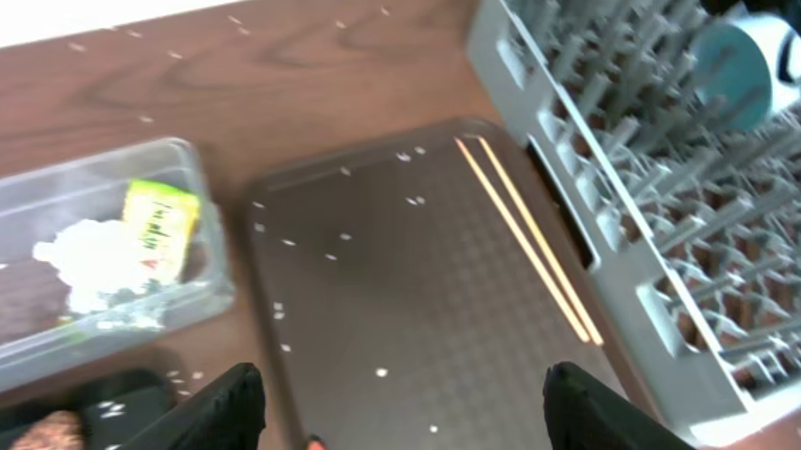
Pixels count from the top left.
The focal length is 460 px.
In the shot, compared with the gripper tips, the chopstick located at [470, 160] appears higher.
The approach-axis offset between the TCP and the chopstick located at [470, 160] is 15.6 inches.
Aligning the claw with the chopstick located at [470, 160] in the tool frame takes 2.6 inches right and 3.1 inches down.
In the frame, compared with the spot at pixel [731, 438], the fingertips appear higher.
